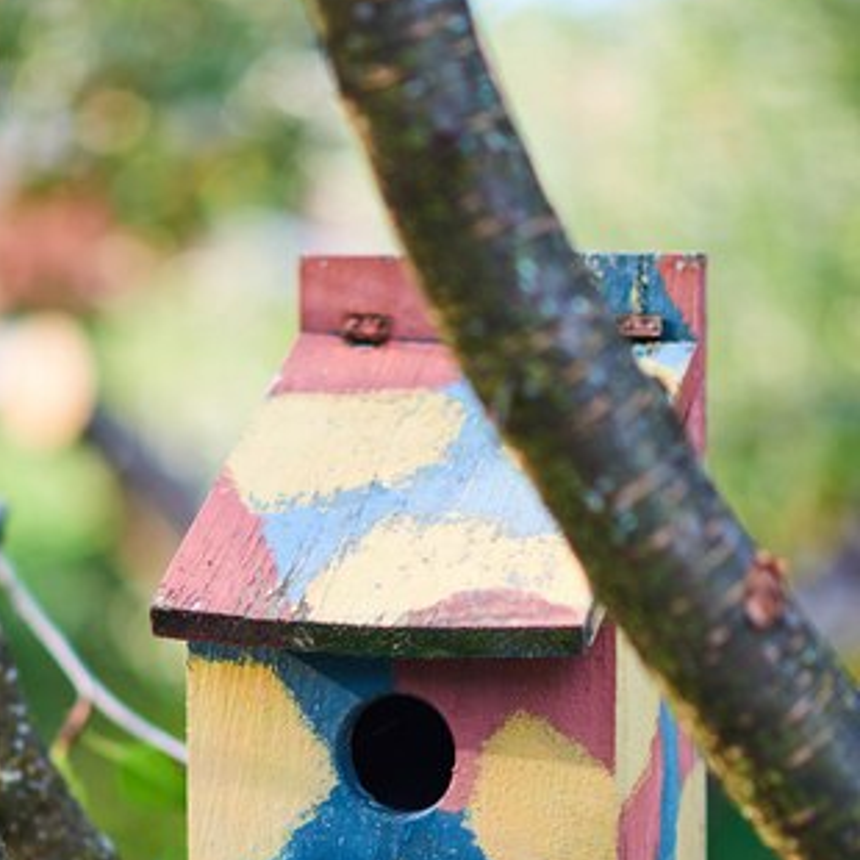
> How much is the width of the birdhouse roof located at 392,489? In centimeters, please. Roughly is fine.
I'd say 14 cm.
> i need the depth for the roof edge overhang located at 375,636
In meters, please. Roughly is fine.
Its depth is about 1.13 m.
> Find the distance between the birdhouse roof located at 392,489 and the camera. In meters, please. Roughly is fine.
About 1.18 m from the camera.
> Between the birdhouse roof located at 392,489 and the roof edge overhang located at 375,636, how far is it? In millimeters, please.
It's about 68 mm.
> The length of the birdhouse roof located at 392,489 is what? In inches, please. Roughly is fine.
around 8 in
